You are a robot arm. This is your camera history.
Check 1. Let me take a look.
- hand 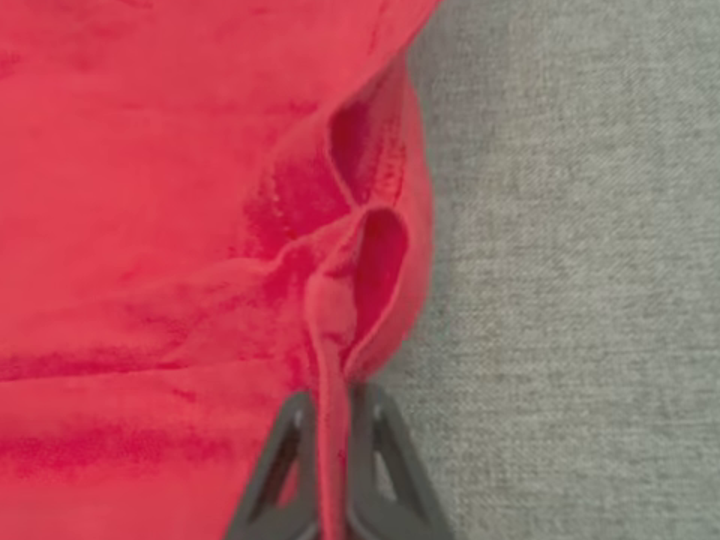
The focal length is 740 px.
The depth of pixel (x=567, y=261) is 140 mm.
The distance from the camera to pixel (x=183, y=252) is 149 mm.
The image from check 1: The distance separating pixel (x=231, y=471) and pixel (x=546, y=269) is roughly 68 mm.
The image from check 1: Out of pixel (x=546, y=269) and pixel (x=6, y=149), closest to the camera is pixel (x=546, y=269).
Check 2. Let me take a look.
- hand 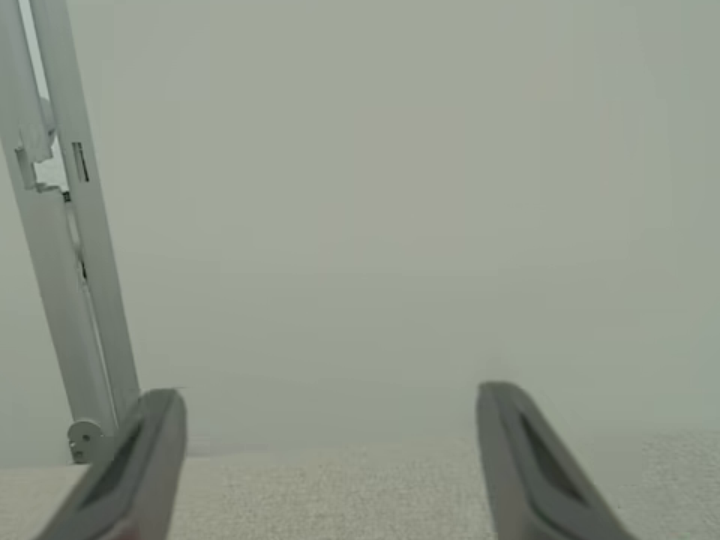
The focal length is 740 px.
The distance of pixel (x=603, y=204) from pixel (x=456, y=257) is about 135 mm.
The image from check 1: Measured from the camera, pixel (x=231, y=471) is 123 mm away.
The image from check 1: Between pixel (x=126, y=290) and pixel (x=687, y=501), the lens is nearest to pixel (x=687, y=501).
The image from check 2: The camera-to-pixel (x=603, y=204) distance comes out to 679 mm.
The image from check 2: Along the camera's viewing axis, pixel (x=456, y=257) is 689 mm out.
